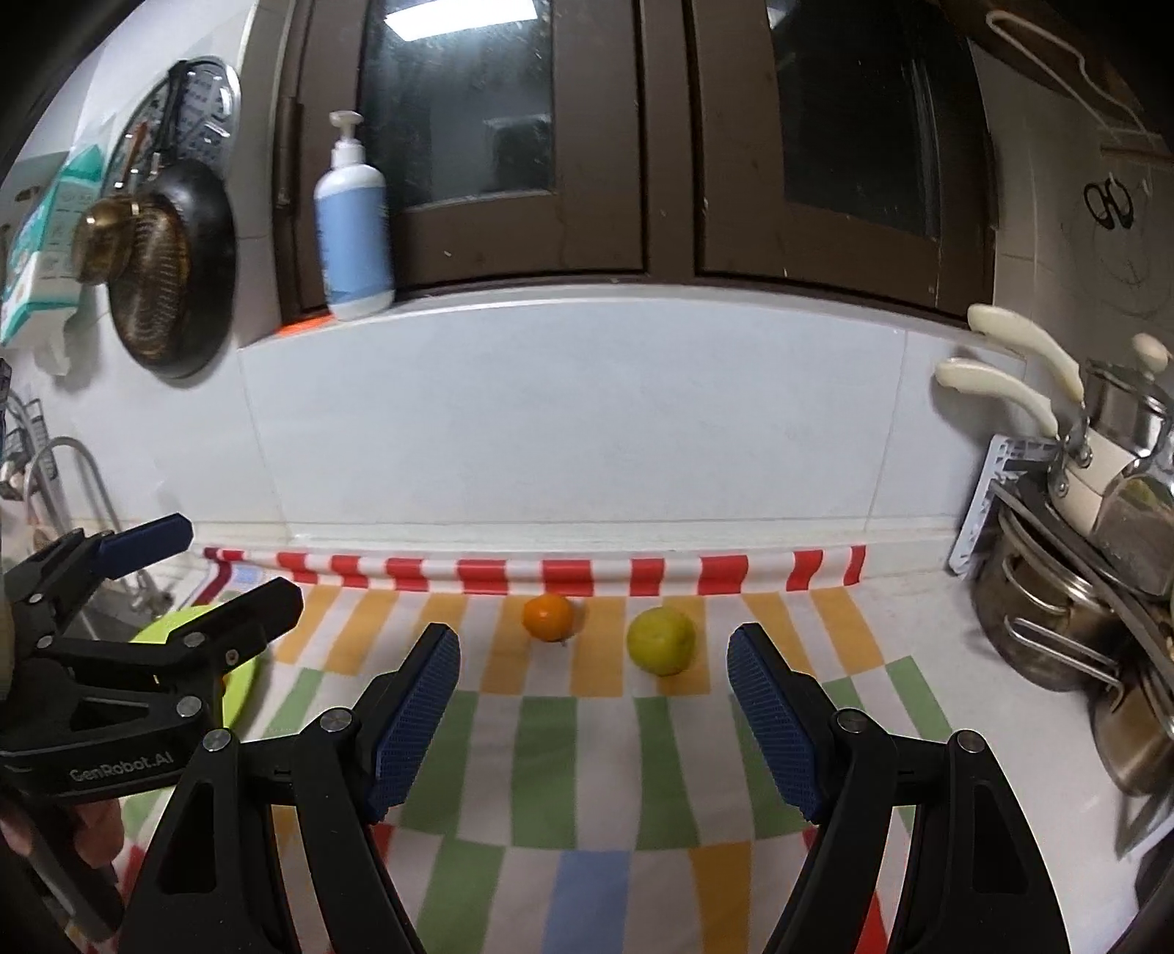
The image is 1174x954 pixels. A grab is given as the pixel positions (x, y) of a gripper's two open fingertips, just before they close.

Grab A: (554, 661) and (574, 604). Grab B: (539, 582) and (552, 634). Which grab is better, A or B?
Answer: A

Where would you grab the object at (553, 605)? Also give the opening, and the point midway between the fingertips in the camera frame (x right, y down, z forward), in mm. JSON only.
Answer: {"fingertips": [[517, 626], [582, 626]], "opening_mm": 52, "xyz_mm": [-35, 96, 350]}

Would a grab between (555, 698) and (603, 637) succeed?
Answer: No

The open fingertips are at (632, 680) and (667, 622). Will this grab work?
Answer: Yes

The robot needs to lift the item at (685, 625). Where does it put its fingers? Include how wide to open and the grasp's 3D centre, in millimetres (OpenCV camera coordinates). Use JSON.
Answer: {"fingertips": [[608, 629], [716, 664]], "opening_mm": 87, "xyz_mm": [50, 104, 319]}

